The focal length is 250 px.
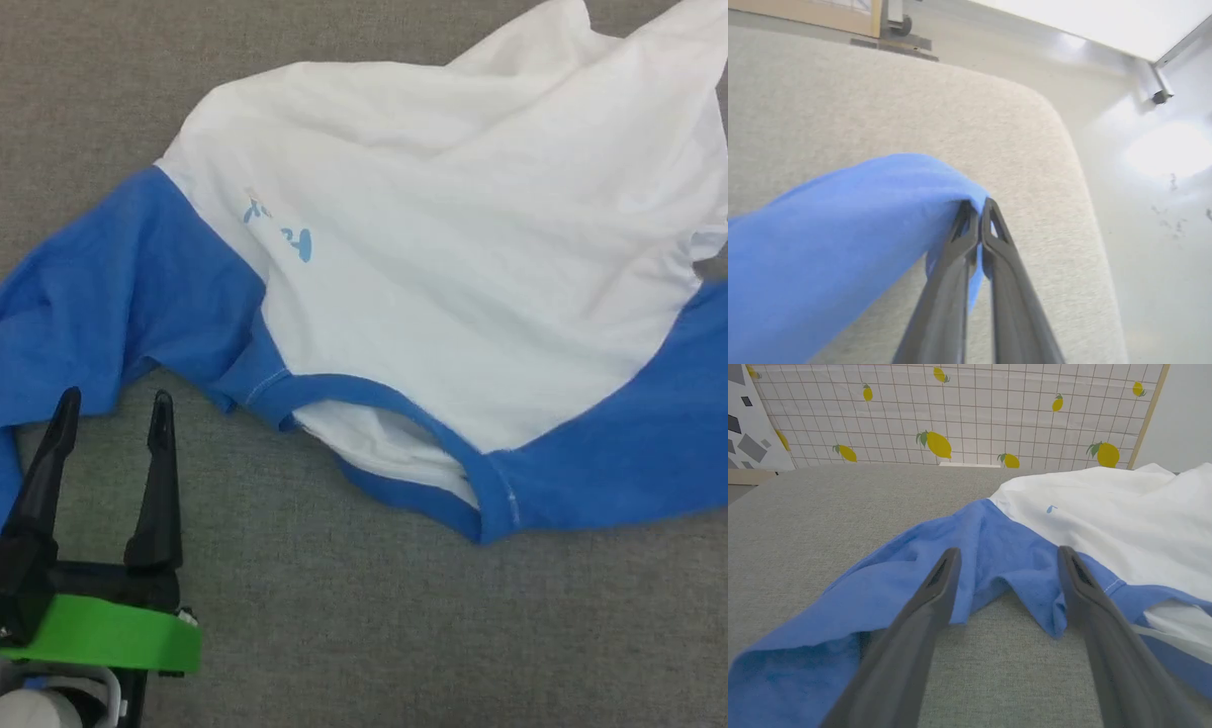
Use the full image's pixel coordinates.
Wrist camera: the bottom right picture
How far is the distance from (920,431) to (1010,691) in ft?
2.796

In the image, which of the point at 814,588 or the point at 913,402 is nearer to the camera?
the point at 814,588

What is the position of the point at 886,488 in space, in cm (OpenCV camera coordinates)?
(-10.4, -7.4, 32.3)

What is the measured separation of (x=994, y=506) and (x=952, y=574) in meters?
0.171

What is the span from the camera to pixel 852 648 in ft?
0.521

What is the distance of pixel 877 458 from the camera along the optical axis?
3.004ft

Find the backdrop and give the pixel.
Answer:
[981,414]

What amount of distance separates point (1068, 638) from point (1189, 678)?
7.1cm

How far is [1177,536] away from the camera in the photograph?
8.39 inches

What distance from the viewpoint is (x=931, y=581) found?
90 millimetres

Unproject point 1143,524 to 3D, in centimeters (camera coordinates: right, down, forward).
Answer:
(17.5, -2.2, 22.8)

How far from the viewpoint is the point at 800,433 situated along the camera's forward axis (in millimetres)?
889

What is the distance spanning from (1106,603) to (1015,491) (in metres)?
0.209

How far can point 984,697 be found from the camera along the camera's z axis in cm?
14.2

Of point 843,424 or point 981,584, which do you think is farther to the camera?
point 843,424

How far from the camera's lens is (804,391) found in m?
0.790

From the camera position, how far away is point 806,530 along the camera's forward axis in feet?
0.868

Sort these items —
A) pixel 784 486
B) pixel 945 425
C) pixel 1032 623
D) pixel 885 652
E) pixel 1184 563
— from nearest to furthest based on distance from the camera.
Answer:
pixel 885 652
pixel 1032 623
pixel 1184 563
pixel 784 486
pixel 945 425
